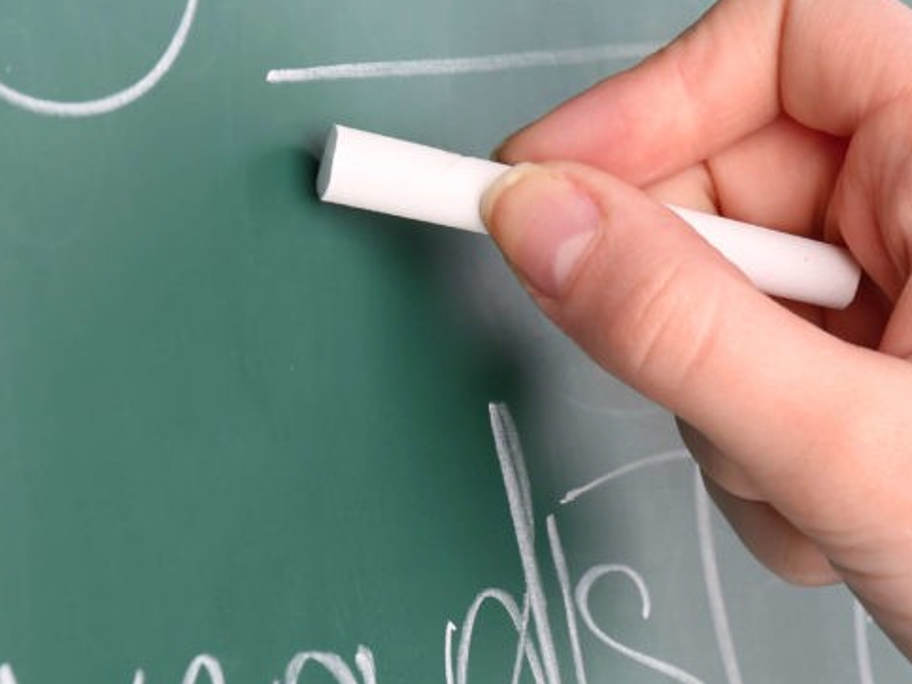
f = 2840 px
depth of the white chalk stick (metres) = 0.402
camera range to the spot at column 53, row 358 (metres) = 0.397
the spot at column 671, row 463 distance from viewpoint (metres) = 0.461
